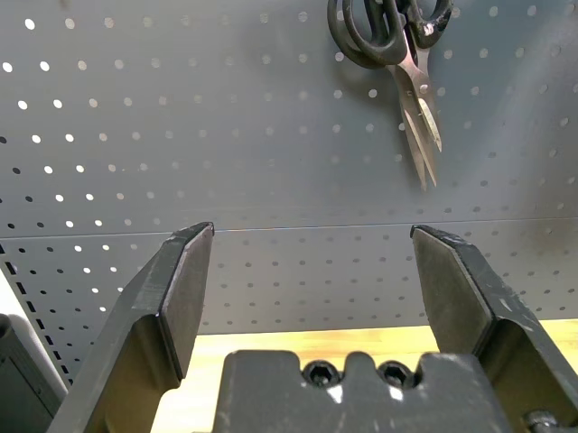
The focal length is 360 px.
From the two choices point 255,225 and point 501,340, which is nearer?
point 501,340

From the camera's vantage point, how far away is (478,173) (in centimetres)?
27.7

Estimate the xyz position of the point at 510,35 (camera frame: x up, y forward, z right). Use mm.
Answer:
(116, 228, 145)

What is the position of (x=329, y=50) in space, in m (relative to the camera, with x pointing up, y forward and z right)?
(0.107, 0.228, 0.027)

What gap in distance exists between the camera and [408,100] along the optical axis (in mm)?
225

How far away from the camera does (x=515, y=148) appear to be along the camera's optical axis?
268mm

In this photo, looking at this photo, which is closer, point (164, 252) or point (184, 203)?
point (164, 252)

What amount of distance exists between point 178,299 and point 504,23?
257 mm

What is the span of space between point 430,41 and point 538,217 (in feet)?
0.65

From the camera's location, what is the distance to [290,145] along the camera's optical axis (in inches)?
10.23

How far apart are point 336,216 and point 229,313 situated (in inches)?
5.62

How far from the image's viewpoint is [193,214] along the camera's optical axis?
0.29m

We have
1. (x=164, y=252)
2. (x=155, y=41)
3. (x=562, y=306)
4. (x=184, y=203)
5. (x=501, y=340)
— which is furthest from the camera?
(x=562, y=306)

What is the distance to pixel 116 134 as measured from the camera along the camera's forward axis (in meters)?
0.25

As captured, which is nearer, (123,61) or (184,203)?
(123,61)

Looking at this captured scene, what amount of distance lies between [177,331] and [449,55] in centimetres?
23.8

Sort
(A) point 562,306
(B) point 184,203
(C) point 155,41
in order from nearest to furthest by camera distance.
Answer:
(C) point 155,41, (B) point 184,203, (A) point 562,306

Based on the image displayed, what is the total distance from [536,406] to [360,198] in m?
0.22

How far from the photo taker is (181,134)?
0.25 metres

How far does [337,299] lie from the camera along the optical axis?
0.34 metres

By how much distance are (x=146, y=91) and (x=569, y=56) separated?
28.3 cm

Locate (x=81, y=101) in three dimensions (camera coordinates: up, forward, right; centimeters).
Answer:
(7.7, 23.9, -13.8)

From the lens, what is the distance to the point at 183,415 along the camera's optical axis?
11.45 inches
